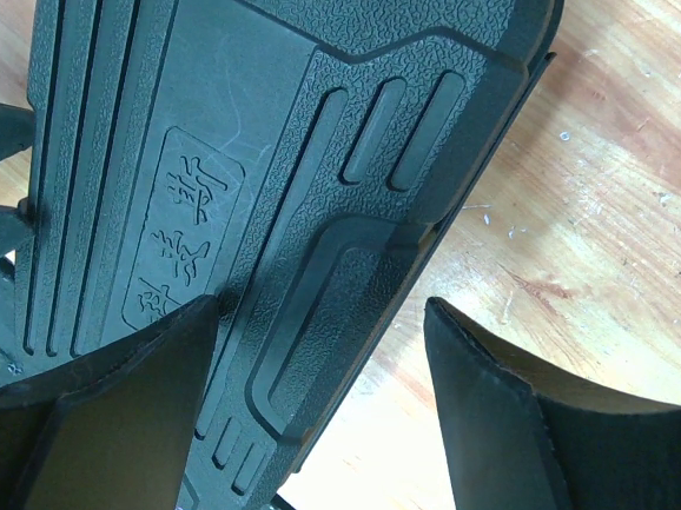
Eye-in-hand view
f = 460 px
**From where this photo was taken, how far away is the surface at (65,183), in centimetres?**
15.7 centimeters

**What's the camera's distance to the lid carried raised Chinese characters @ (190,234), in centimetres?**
14.5 centimeters

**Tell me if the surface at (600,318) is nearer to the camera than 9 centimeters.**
No

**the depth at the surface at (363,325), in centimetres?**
13.5 centimeters

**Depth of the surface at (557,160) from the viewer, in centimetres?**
16.4 centimeters

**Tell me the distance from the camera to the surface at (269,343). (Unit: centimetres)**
14.9 centimeters

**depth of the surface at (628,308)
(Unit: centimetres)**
17.4 centimeters

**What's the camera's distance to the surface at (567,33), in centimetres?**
14.9 centimeters

